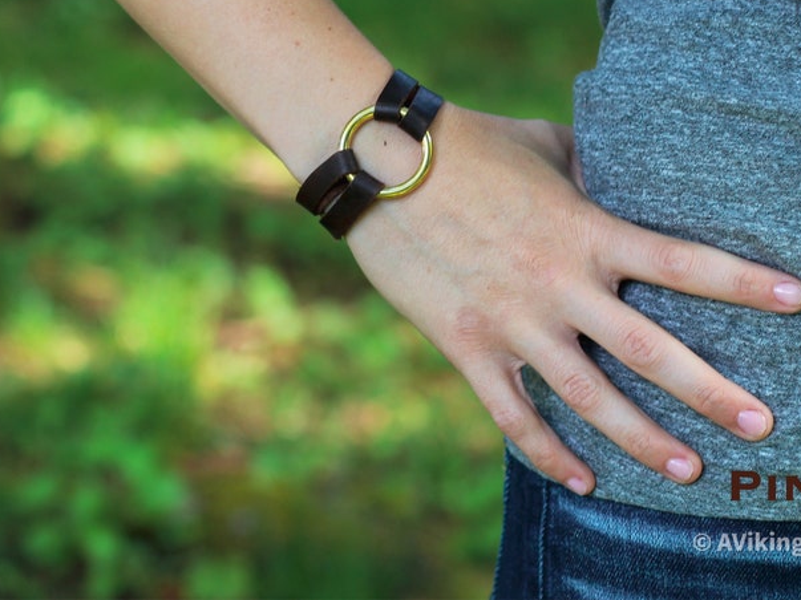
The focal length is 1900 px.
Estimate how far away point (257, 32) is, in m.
0.707
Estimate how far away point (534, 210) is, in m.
0.702
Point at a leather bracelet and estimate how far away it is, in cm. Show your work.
Location: (344, 170)
Endpoints: (320, 221), (427, 89)
Size in pixels = √((427 - 320)² + (221 - 89)²) = 170 px
Physical size ≈ 6.3 cm
Distance from the camera = focal length × physical size / size in pixels = 1900 × 6.3 / 170 = 70.4 cm
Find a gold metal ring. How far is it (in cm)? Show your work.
Location: (411, 179)
Endpoints: (348, 122), (423, 181)
Size in pixels = √((423 - 348)² + (181 - 122)²) = 95 px
Physical size ≈ 3.5 cm
Distance from the camera = focal length × physical size / size in pixels = 1900 × 3.5 / 95 = 70.0 cm
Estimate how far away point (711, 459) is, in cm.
66.7
